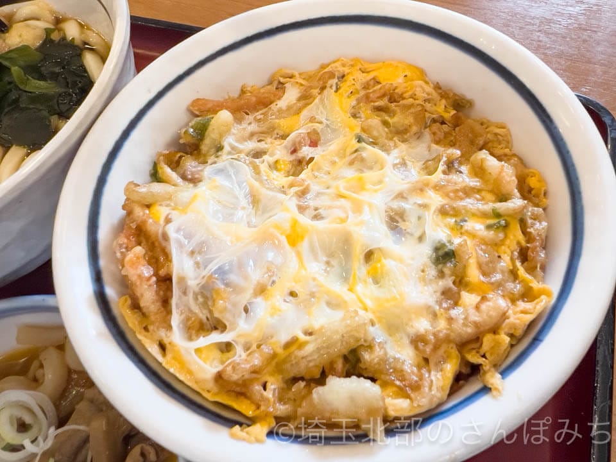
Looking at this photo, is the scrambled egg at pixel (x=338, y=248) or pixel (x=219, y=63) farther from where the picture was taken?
My answer is pixel (x=219, y=63).
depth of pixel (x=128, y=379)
It's roughly 22.3 cm from the lens.
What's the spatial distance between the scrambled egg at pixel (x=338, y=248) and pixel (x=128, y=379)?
I'd say 7.6 cm.
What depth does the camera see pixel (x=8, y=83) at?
30.1 cm from the camera.
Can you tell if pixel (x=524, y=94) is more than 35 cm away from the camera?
no
